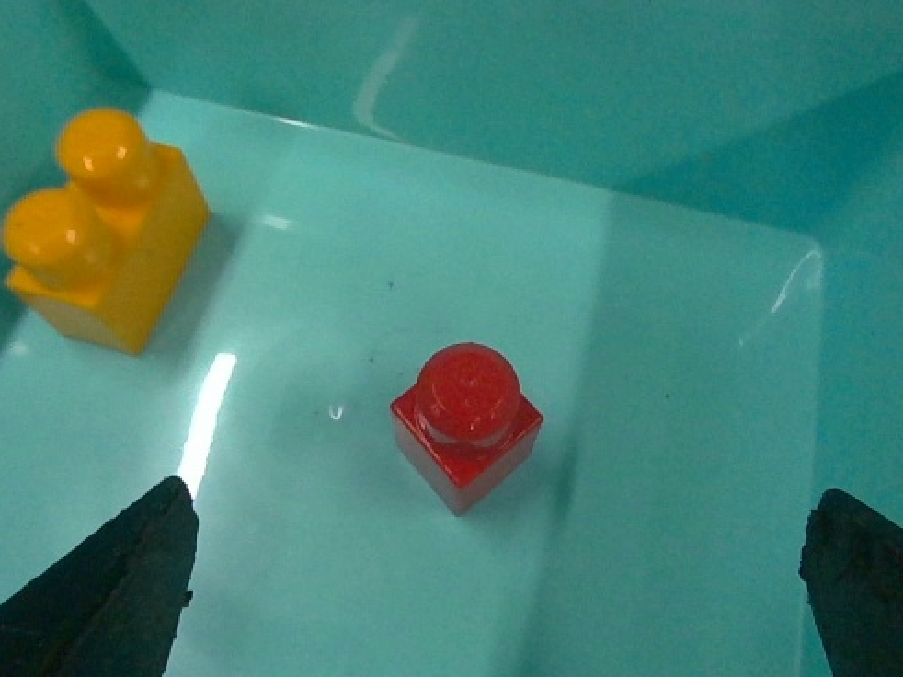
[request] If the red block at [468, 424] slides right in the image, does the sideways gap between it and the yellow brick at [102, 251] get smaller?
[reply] No
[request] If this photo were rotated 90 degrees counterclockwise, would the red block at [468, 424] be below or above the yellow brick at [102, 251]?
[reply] Above
